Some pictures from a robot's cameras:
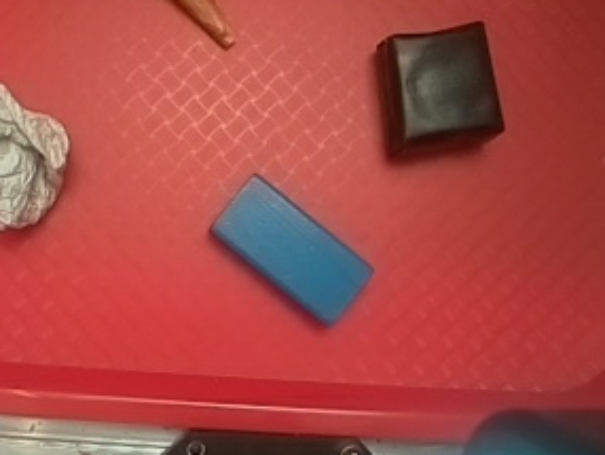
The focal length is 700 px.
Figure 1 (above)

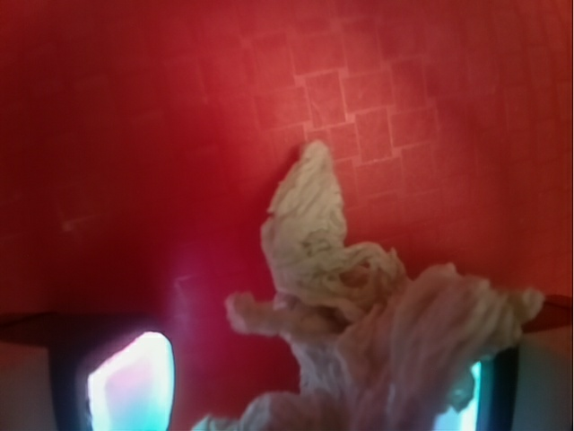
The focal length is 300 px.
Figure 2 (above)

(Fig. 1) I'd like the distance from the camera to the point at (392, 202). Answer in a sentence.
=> The camera sees the point at (392, 202) at a depth of 30.1 cm.
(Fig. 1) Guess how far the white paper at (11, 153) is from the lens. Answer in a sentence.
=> The depth of the white paper at (11, 153) is 24.3 cm.
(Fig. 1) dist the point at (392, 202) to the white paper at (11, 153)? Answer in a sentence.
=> In the real scene, the point at (392, 202) and the white paper at (11, 153) are separated by 15.5 cm, point to point.
